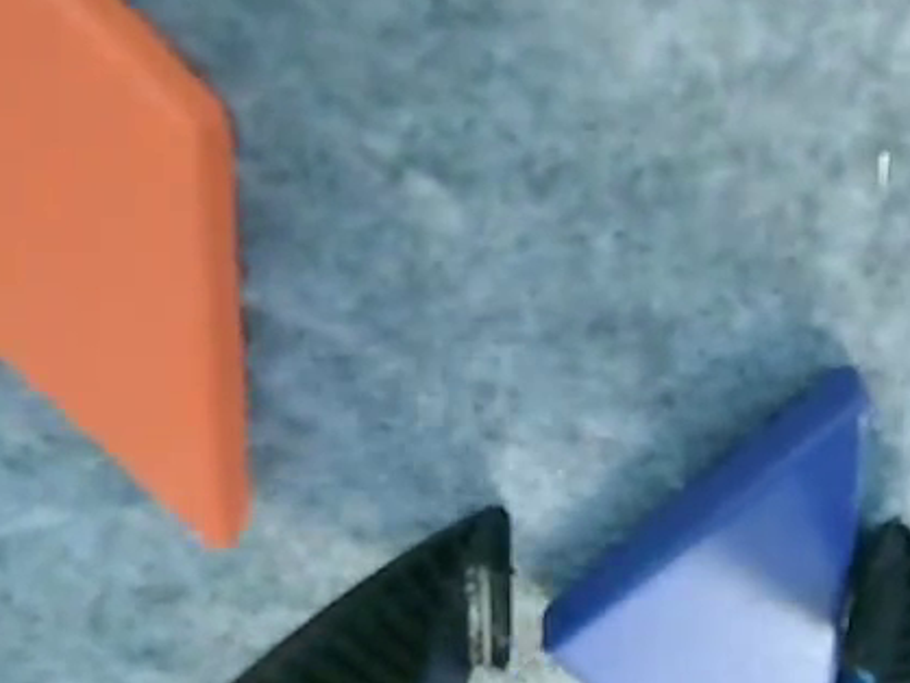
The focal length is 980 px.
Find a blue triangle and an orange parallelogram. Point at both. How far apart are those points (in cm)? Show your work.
Blue triangle: at (728, 597), depth ≈ 11.0 cm
Orange parallelogram: at (85, 172), depth ≈ 9.1 cm
Offset across the image ≈ 7.6 cm
Depth offset = 11.0 - 9.1 = 1.9 cm
Distance = √(offset across the image² + depth offset²) = √(7.6² + 1.9²) = 7.8 cm
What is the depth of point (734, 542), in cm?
10.8
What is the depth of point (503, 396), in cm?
11.1
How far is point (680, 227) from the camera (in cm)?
10.3
